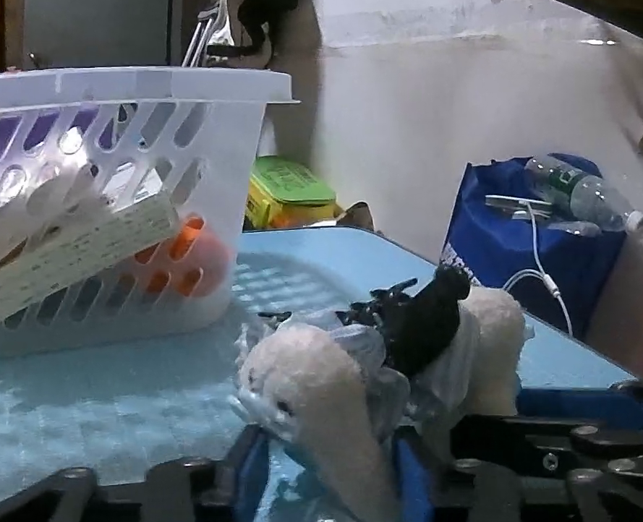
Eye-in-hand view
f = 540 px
Of the spot at pixel (202, 135) and the spot at pixel (373, 21), the camera is closer to the spot at pixel (202, 135).
When the spot at pixel (299, 176) and the spot at pixel (456, 186) are compared by distance to the camera, the closer is the spot at pixel (456, 186).
Looking through the camera, the spot at pixel (537, 442) is about 13.6 centimeters away.
Between the spot at pixel (551, 27) and the spot at pixel (161, 398), the lens is nearest to the spot at pixel (161, 398).
